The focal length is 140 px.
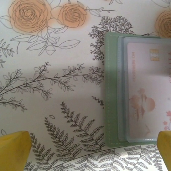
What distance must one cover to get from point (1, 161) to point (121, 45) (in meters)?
0.12

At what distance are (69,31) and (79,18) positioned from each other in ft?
0.06

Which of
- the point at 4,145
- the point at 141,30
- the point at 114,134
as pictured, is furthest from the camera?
the point at 141,30

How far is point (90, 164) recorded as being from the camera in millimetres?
123

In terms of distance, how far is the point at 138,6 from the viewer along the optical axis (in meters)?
0.14

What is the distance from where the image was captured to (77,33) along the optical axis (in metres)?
0.14

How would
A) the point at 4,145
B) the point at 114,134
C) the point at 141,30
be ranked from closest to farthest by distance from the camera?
the point at 4,145 → the point at 114,134 → the point at 141,30

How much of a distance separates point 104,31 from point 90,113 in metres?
0.08

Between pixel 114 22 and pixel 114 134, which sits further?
pixel 114 22

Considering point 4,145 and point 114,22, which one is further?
point 114,22

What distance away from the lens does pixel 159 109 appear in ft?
0.39

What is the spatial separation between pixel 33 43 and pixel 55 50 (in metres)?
0.02

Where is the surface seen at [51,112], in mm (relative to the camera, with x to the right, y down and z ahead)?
(-30, 24, 128)

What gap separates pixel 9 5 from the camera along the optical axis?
140 mm

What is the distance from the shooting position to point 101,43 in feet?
0.45

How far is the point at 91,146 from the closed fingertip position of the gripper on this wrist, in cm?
3.9

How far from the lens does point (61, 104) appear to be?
0.13 m

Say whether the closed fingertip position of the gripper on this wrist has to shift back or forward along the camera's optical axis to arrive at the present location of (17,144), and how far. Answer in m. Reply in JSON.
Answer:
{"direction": "back", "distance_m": 0.017}

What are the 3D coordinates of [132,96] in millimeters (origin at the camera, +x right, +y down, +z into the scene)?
(42, 10, 121)

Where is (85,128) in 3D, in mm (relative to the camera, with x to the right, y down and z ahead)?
(0, 39, 127)

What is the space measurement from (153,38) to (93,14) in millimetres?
64

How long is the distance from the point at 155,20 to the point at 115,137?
12.6cm

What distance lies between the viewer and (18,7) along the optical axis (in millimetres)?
140

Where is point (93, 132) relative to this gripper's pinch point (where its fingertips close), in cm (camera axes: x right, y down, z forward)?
(-0.2, 0.9, 3.3)

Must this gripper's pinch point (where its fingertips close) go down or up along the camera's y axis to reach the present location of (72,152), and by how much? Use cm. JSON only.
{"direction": "down", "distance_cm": 2.5}

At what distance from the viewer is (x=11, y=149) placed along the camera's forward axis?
71 millimetres

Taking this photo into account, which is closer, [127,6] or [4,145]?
[4,145]
